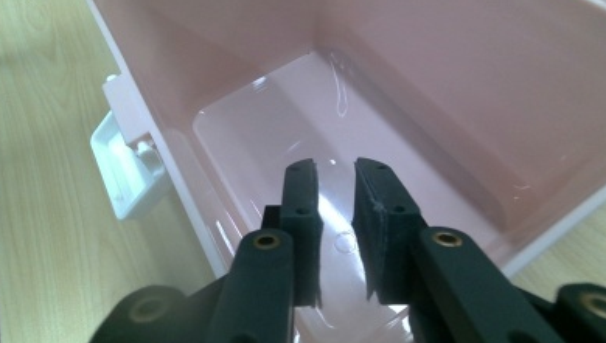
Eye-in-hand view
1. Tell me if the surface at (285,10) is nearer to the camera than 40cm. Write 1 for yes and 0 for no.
1
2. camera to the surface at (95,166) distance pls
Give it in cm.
about 26.2cm
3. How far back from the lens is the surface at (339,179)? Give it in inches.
about 9.2in
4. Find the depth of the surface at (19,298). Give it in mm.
about 219mm
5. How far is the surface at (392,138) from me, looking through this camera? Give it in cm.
about 24.3cm
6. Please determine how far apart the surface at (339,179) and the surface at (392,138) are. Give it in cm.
about 5.0cm
